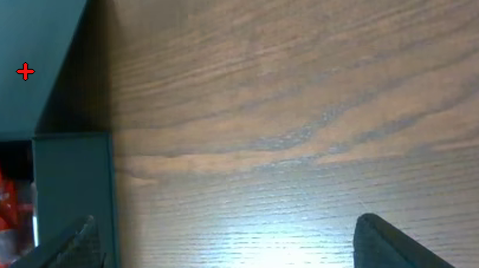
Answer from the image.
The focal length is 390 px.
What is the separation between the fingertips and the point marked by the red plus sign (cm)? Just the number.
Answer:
31.3
